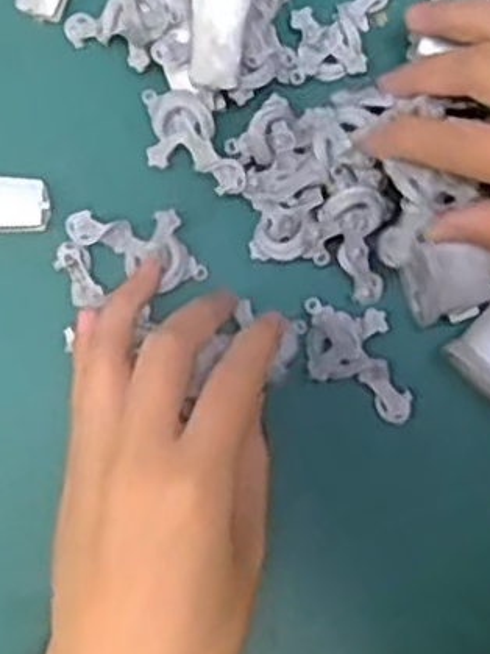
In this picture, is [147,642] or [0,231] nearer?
[147,642]

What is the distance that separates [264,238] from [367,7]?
0.10 m

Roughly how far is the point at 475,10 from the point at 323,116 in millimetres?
62

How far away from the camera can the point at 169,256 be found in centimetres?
36.8

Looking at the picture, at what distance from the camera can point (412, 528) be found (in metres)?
0.37

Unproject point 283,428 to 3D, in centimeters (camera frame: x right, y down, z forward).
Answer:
(1.4, 3.5, 36.7)

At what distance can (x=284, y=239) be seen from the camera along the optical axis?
36.5 centimetres

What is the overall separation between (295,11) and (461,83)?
84mm

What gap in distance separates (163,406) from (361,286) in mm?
95

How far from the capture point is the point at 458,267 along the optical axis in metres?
0.35

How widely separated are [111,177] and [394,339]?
121 millimetres

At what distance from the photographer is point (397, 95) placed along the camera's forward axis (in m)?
0.34

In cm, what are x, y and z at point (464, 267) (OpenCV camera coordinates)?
(7.7, -2.1, 35.5)

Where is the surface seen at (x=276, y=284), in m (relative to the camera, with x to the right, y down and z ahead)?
(0.012, -0.016, 0.368)

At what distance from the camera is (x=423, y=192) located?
1.105 feet

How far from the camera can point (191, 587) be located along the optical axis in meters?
0.30

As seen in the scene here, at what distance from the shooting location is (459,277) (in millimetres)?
356

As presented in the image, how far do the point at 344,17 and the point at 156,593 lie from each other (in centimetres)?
21.3

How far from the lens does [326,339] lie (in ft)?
1.20
